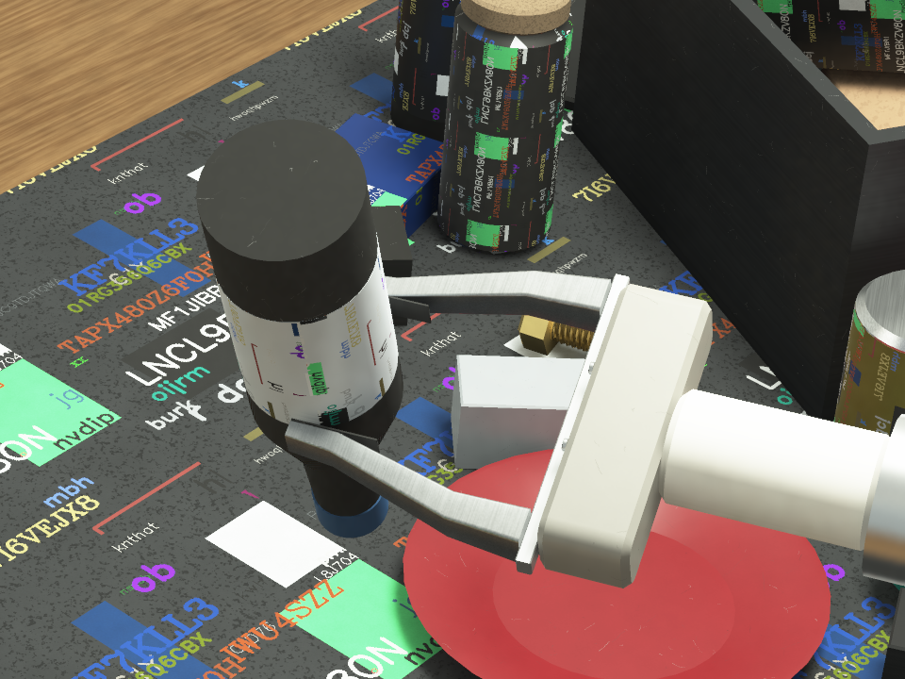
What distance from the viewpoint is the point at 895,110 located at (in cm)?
175.4

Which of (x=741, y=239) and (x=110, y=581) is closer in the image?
(x=110, y=581)

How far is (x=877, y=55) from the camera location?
1745 mm

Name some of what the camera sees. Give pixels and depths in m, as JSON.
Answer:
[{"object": "bottle", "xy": [304, 296], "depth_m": 1.139}]

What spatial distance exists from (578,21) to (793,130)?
1.185 ft

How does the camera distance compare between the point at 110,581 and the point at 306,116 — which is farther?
the point at 306,116

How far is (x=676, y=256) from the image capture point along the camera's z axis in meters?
1.771

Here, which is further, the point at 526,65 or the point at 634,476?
the point at 526,65

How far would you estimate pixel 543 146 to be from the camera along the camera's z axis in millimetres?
1721

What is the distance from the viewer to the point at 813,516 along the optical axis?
1170mm

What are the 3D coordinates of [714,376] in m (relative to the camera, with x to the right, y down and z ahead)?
(0.136, 0.019, 1.681)

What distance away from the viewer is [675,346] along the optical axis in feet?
3.948

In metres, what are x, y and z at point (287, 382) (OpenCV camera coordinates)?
(-0.060, 0.016, 1.189)

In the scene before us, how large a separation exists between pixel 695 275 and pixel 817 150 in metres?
0.170

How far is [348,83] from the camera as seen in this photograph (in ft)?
6.215

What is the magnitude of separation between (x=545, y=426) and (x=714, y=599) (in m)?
0.127

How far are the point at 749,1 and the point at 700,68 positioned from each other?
0.190 ft

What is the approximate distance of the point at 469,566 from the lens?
60.03 inches
